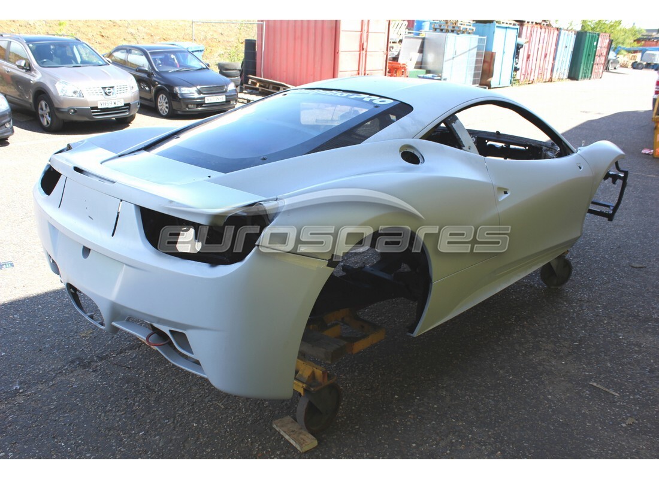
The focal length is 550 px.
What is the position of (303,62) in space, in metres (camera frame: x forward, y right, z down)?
(14.19, -0.67, -4.56)

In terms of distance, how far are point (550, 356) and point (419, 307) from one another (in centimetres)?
106

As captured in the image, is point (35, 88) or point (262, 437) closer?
point (262, 437)

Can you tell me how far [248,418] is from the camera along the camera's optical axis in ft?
8.76

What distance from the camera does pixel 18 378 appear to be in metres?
2.86

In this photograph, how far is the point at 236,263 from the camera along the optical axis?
6.72 ft

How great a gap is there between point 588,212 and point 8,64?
9.77 meters

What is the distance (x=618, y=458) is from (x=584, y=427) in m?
0.22

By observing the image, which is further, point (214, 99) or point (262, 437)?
point (214, 99)

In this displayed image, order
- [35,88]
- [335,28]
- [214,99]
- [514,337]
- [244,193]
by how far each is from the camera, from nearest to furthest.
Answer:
[244,193]
[514,337]
[35,88]
[214,99]
[335,28]

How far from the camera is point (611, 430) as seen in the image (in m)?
2.68

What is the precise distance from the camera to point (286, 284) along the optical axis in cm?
208

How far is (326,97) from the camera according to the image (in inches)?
124

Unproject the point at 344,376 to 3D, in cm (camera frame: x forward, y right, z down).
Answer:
(306, 9, 77)

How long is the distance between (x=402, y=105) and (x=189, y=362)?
170cm

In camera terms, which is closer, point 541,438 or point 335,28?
point 541,438

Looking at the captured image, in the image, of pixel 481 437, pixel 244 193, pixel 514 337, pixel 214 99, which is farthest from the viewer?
pixel 214 99

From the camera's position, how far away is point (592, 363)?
10.7 feet

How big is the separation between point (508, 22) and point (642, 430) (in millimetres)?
22840

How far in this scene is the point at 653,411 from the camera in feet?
9.36

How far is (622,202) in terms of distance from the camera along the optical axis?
6.57 meters

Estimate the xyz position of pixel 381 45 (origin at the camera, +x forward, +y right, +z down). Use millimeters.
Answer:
(15047, 1433, -5315)

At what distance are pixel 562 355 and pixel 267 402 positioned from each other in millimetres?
1814
